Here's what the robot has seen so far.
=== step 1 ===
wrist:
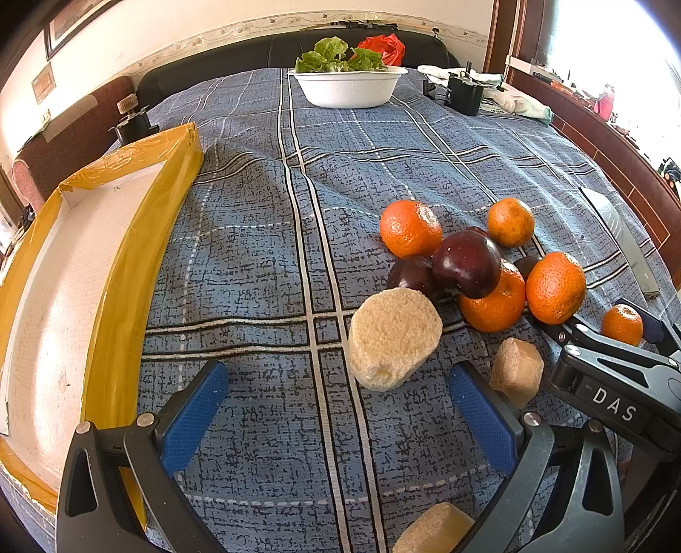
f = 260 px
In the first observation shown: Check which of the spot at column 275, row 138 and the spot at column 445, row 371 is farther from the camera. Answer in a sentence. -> Comparing how far the spot at column 275, row 138 and the spot at column 445, row 371 are from the camera, the farther is the spot at column 275, row 138.
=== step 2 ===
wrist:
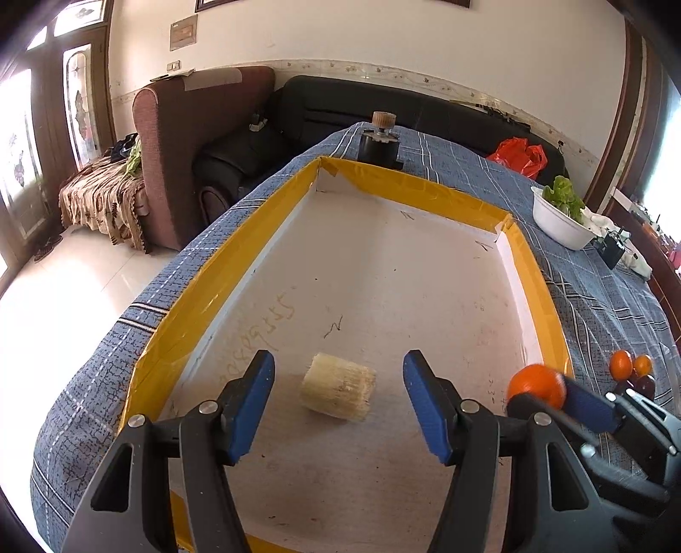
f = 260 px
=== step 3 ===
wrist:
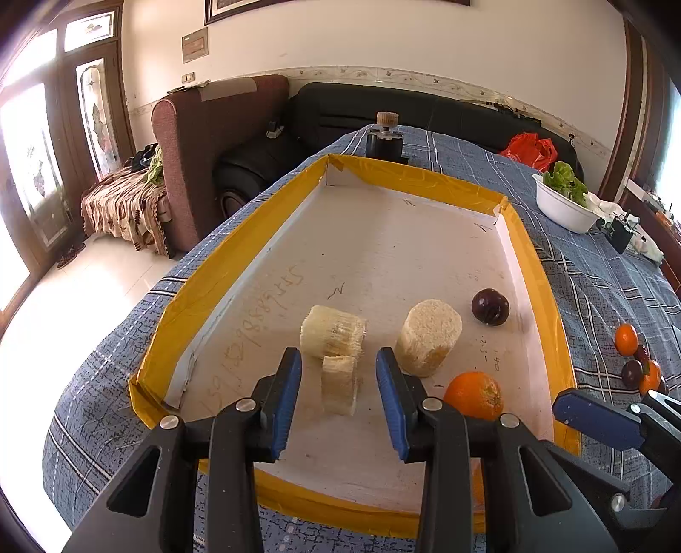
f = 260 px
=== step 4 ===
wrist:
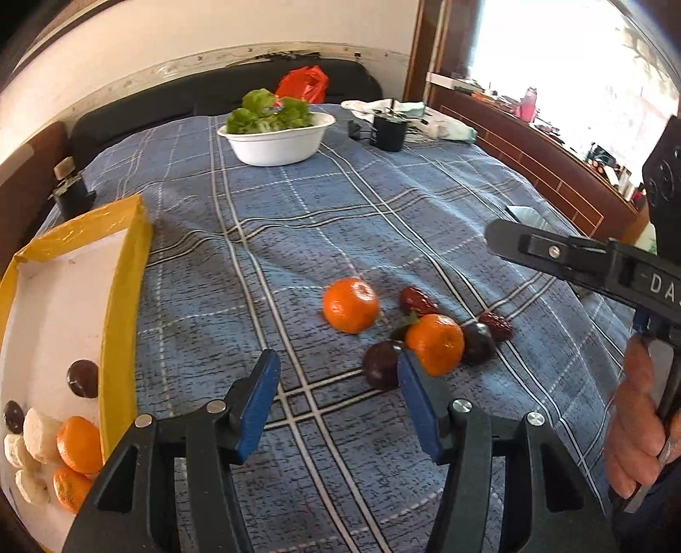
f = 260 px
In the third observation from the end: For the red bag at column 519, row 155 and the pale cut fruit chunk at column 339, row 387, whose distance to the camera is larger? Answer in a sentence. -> Comparing how far the red bag at column 519, row 155 and the pale cut fruit chunk at column 339, row 387 are from the camera, the farther is the red bag.
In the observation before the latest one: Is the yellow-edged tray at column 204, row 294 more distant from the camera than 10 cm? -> Yes.
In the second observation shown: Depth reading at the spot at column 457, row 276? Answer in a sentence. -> In camera coordinates, the spot at column 457, row 276 has a depth of 21.5 cm.
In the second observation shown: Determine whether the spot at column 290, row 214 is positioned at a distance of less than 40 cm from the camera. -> Yes.
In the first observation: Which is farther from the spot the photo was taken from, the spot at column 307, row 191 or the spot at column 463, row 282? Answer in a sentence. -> Between the spot at column 307, row 191 and the spot at column 463, row 282, the object deeper in the scene is the spot at column 307, row 191.
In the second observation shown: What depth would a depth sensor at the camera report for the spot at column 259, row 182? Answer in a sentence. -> From where the picture was taken, the spot at column 259, row 182 is about 107.3 cm away.
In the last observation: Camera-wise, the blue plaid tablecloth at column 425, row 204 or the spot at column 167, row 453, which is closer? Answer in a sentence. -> Looking at the blue plaid tablecloth at column 425, row 204 and the spot at column 167, row 453, what sits nearer the lens is the spot at column 167, row 453.
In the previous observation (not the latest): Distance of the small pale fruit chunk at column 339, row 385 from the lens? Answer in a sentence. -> The camera depth at the small pale fruit chunk at column 339, row 385 is 11.8 cm.
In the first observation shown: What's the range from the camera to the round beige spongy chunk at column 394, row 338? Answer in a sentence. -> The distance between the camera and the round beige spongy chunk at column 394, row 338 comes out to 9.0 cm.
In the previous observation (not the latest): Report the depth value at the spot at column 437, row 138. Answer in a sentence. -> Relative to the camera, the spot at column 437, row 138 sits at a depth of 54.3 cm.
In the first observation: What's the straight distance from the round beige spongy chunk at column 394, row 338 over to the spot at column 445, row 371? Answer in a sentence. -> The Euclidean distance from the round beige spongy chunk at column 394, row 338 to the spot at column 445, row 371 measures 4.2 cm.
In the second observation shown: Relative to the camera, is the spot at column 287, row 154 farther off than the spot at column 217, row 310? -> Yes.
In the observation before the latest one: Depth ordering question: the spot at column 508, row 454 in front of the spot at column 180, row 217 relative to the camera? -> Yes.
